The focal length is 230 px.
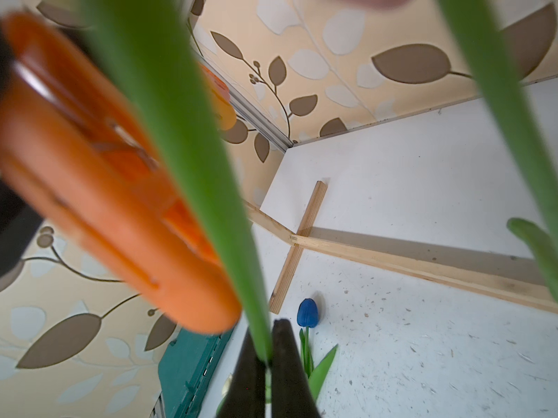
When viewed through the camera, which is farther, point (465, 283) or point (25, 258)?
point (25, 258)

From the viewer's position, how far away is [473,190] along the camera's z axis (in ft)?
1.013

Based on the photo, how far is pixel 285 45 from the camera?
0.435 metres

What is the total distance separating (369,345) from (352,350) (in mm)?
26

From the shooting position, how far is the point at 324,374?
0.338 m

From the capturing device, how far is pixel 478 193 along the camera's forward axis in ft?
0.995

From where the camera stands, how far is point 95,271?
0.514 meters

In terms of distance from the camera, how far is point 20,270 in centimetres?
44.4

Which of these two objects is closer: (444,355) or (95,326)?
(444,355)

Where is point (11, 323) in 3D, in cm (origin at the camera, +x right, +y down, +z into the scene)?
(-54.3, 21.6, 44.4)

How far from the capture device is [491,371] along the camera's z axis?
0.760ft

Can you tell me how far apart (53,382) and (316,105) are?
824 millimetres

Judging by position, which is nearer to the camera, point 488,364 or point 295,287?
point 488,364

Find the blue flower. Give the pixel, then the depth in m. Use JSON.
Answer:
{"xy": [307, 312], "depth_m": 0.373}

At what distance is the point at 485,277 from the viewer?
0.256m

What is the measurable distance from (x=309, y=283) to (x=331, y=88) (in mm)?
362

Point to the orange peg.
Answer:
(88, 181)

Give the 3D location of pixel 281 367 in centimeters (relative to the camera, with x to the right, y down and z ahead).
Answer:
(0.1, 4.5, 7.2)

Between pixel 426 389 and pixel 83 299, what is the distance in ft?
2.125
